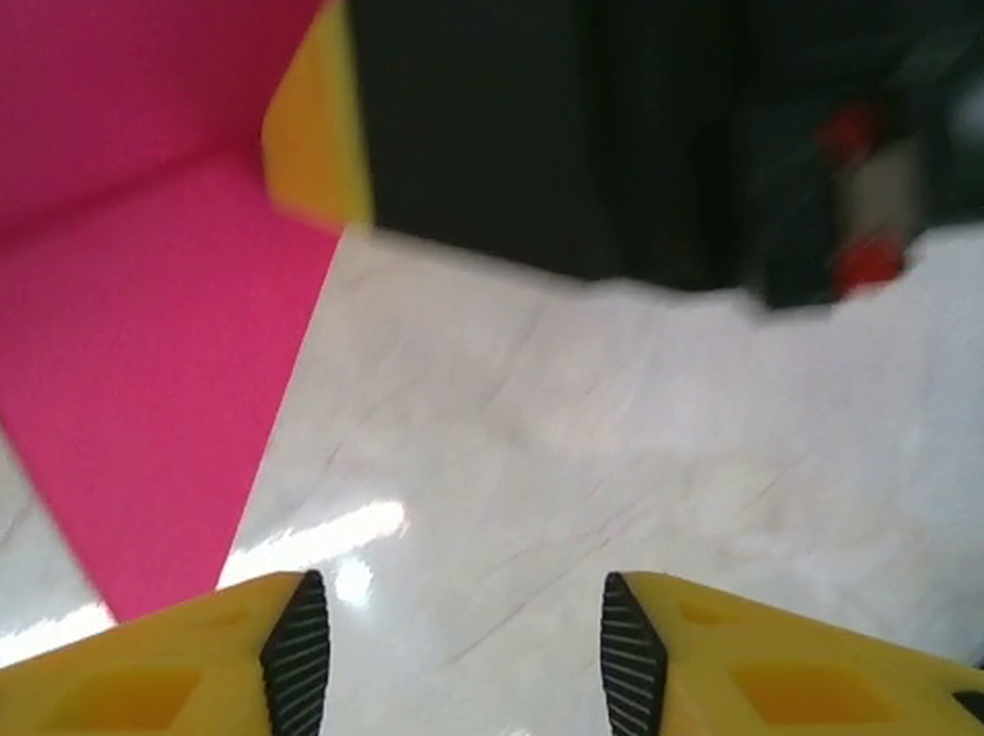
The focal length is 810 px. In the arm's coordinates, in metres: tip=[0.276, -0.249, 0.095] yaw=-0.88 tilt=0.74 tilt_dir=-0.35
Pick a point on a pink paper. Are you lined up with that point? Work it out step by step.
Pink paper: at (62, 1)
Going straight down, the gripper lands at: (201, 457)
Error right in the picture ≈ -0.022 m
Error up in the picture ≈ 0.082 m
Picture right, in the arm's axes = (cos(yaw), sin(yaw)) = (cos(-0.88), sin(-0.88)) = (0.637, -0.771)
Picture up, in the arm's axes = (-sin(yaw), cos(yaw)) = (0.771, 0.637)
Move = error right × picture right + error up × picture up = -0.022 × (0.637, -0.771) + 0.082 × (0.771, 0.637) = (0.049, 0.069) m
New position = tip + move = (0.276, -0.249) + (0.049, 0.069) = (0.325, -0.180) m
Distance to move = √(0.049² + 0.069²) = 0.085 m
Lined up (within 0.02 m)? 0.085 ≥ 0.02, so no
